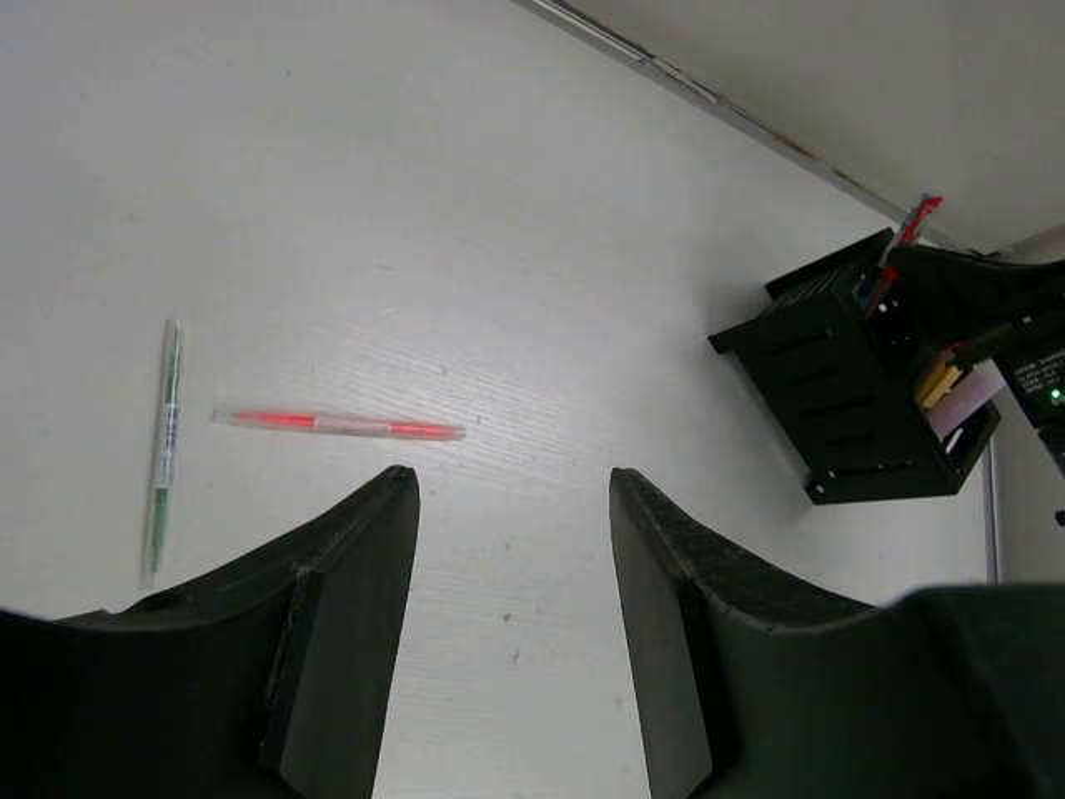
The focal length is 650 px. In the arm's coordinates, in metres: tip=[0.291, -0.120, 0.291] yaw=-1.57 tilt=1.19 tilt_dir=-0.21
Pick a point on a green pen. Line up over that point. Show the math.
Green pen: pixel (172, 367)
Where the gripper would land: (311, 540)
Offset right in the picture ≈ -0.085 m
Offset up in the picture ≈ 0.096 m
Picture right, in the arm's axes = (cos(yaw), sin(yaw)) = (cos(-1.57), sin(-1.57)) = (0.001, -1.000)
Picture up, in the arm's axes = (-sin(yaw), cos(yaw)) = (1.000, 0.001)
Move = offset right * picture right + offset up * picture up = -0.085 * (0.001, -1.000) + 0.096 * (1.000, 0.001) = (0.096, 0.085) m
Target = tip + move = (0.291, -0.120) + (0.096, 0.085) = (0.387, -0.035) m
Length of the move = sqrt(0.096^2 + 0.085^2) = 0.128 m
Lined up to begin with (within 0.02 m)? 0.128 >= 0.02, so no
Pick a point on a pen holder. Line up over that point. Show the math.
Pen holder: pixel (834, 370)
Where the gripper would land: (311, 540)
Offset right in the picture ≈ 0.358 m
Offset up in the picture ≈ 0.128 m
Picture right, in the arm's axes = (cos(yaw), sin(yaw)) = (cos(-1.57), sin(-1.57)) = (0.001, -1.000)
Picture up, in the arm's axes = (-sin(yaw), cos(yaw)) = (1.000, 0.001)
Move = offset right * picture right + offset up * picture up = 0.358 * (0.001, -1.000) + 0.128 * (1.000, 0.001) = (0.128, -0.358) m
Target = tip + move = (0.291, -0.120) + (0.128, -0.358) = (0.419, -0.478) m
Length of the move = sqrt(0.128^2 + (-0.358)^2) = 0.380 m
Lined up to begin with (within 0.02 m)? 0.380 >= 0.02, so no
